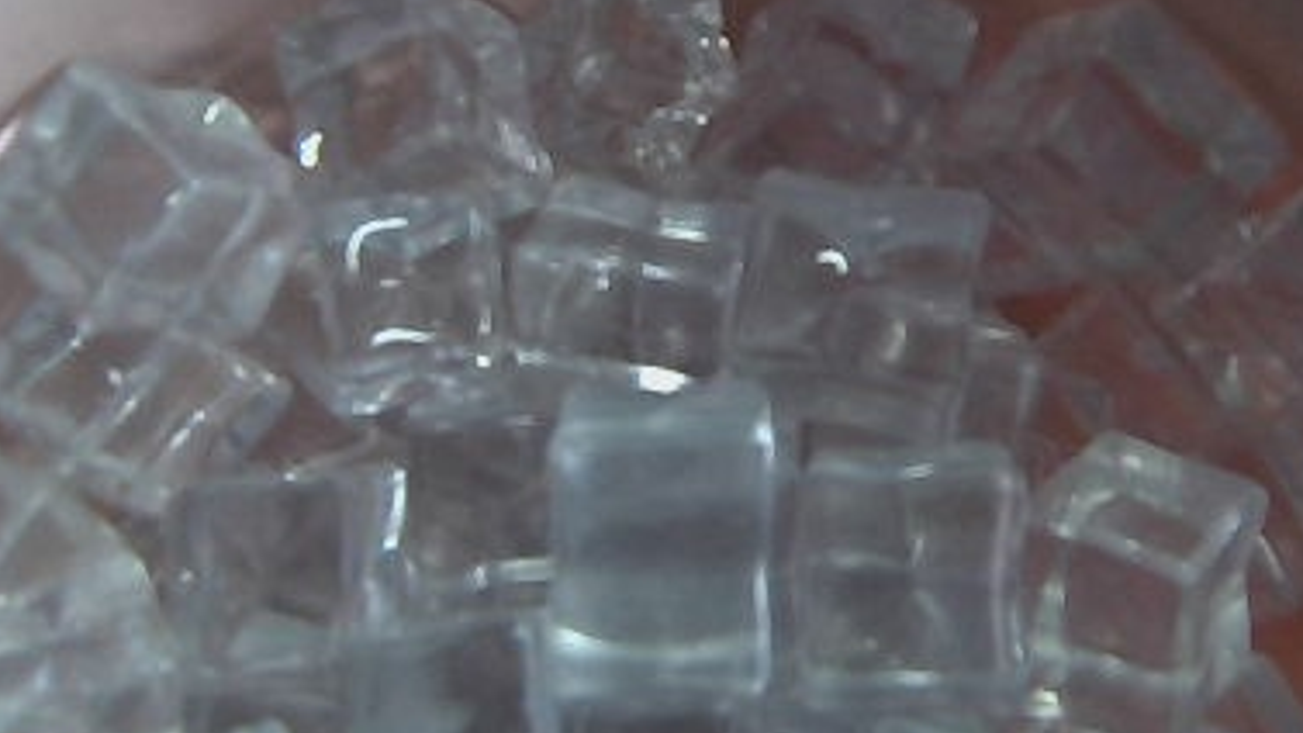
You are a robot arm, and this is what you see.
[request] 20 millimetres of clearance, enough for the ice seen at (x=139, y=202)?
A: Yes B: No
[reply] B
